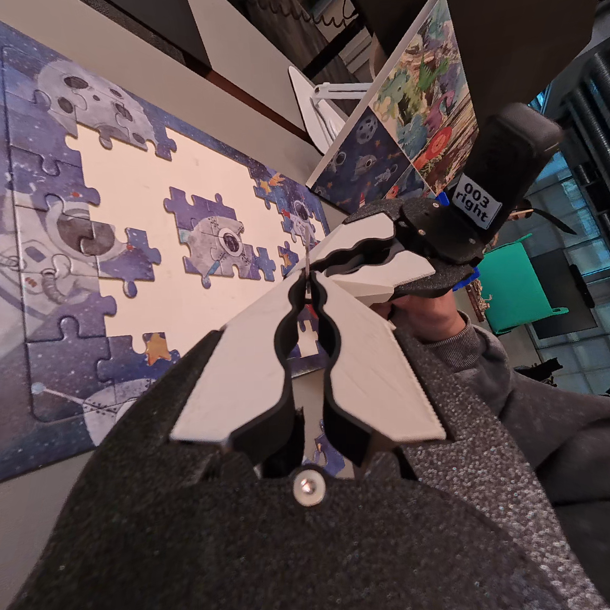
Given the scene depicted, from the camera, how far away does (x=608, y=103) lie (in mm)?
3846

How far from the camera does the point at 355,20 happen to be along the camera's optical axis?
1.690m

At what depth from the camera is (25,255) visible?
0.128 meters

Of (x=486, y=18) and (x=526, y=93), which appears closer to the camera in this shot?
(x=486, y=18)

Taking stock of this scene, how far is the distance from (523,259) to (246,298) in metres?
1.574

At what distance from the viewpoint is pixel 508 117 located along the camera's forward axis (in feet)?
0.550

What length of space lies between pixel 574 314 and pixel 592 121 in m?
2.992

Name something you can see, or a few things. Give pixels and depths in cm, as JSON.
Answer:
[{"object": "white stand", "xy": [341, 92], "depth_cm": 43.2}, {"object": "puzzle board", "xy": [137, 188], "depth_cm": 18.1}]

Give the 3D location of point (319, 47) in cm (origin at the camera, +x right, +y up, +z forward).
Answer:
(16.5, 286.9, 315.8)

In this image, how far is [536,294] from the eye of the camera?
4.321ft

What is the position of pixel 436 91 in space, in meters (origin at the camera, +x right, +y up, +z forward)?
(0.164, 0.268, 0.351)

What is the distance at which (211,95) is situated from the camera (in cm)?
27.4

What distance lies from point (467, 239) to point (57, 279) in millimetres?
261

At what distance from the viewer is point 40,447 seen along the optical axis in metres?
0.112

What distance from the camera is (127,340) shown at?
0.147 meters

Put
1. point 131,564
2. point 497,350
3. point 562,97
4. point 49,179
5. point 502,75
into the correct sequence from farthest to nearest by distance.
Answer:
point 562,97
point 502,75
point 497,350
point 49,179
point 131,564

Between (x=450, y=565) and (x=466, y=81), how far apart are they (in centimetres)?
54.8

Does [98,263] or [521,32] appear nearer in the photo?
[98,263]
